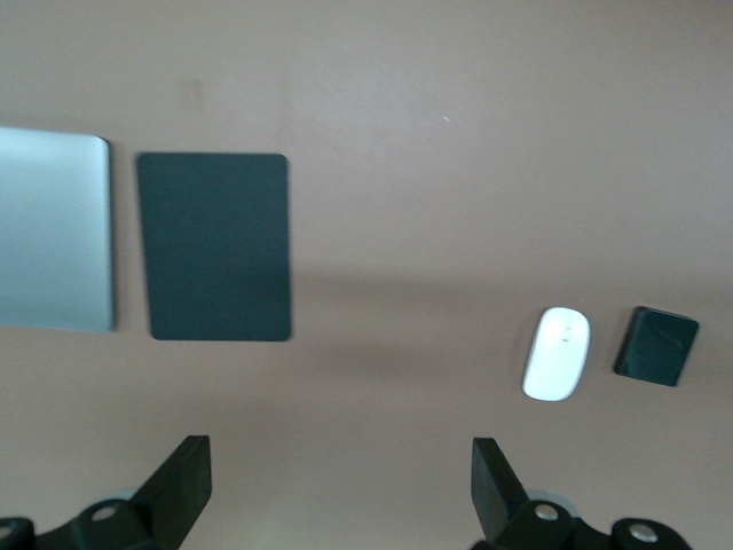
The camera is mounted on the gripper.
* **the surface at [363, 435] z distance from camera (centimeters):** 53.6
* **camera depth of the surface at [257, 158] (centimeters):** 46.6
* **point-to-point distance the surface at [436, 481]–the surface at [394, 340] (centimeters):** 19.4
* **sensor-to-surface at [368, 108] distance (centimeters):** 45.9
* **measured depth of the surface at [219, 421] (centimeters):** 52.7
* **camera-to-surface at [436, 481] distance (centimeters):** 55.1
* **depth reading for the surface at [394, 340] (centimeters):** 51.2
